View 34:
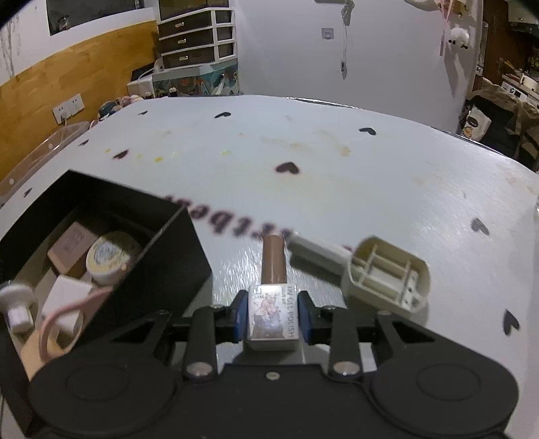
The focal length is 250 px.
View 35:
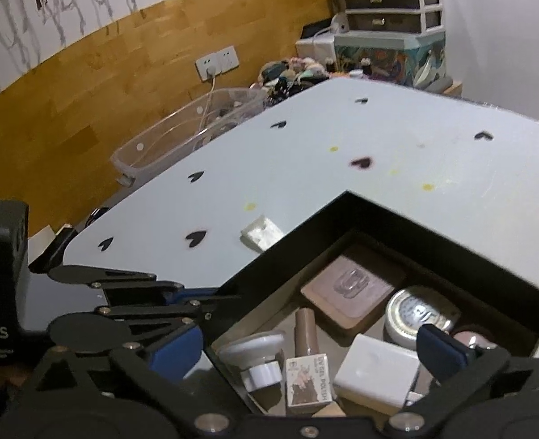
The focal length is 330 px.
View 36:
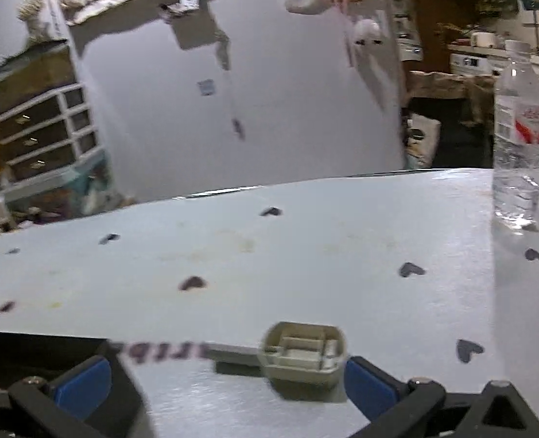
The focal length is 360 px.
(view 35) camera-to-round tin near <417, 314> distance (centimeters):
22.5
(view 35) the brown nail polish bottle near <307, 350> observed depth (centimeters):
23.6
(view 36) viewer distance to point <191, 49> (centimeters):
114.6
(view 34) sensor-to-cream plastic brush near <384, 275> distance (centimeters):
16.8
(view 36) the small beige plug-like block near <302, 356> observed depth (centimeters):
25.4
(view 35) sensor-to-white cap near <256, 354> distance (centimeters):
22.0
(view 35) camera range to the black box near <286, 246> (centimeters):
26.4
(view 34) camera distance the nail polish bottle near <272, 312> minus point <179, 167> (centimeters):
-18.3
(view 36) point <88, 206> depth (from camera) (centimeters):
117.8
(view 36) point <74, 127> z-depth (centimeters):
112.0
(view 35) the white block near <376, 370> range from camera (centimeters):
19.4
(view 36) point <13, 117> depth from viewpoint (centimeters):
103.5
